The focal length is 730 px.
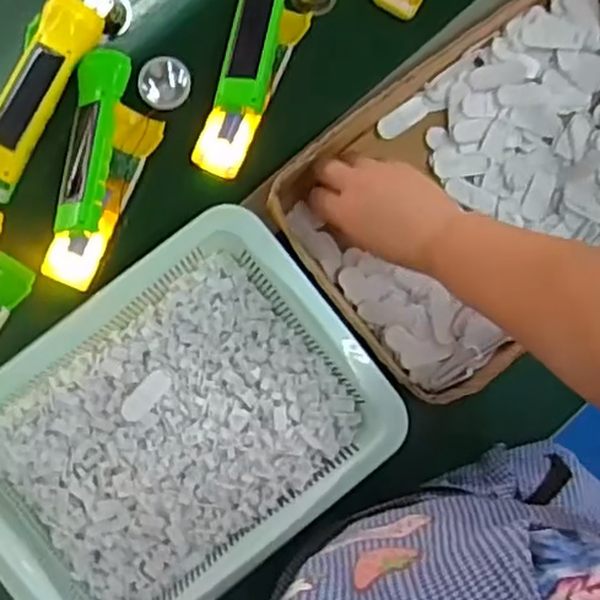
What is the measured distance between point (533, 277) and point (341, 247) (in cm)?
22.0

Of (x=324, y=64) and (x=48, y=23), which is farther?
(x=324, y=64)

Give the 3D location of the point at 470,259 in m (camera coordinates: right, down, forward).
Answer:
(0.118, -0.028, 0.514)

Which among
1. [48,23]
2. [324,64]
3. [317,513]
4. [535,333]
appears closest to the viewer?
[535,333]

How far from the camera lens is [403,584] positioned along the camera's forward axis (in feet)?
1.160

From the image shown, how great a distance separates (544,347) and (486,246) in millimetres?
79

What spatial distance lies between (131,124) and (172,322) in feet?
0.602

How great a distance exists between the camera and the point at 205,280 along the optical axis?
2.009ft

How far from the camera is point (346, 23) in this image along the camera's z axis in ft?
2.356

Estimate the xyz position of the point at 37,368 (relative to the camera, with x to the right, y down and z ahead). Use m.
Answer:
(-0.210, 0.054, 0.566)

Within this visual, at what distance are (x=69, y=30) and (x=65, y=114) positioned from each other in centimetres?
7.2

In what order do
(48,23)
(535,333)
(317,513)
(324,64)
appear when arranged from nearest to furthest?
(535,333), (317,513), (48,23), (324,64)

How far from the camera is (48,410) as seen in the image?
585 millimetres

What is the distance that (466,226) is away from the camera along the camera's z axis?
51.4 centimetres

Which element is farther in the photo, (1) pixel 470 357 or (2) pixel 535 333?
(1) pixel 470 357

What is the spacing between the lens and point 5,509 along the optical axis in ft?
1.832

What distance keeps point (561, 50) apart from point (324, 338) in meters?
0.355

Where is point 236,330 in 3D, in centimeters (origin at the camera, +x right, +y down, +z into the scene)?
(-5.6, 2.6, 62.2)

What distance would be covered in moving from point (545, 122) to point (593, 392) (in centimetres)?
33.5

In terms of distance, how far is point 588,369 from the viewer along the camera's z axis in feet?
1.415

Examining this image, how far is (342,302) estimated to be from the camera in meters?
0.643

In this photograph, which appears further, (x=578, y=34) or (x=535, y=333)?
(x=578, y=34)

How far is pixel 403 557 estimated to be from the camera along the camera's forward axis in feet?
1.269
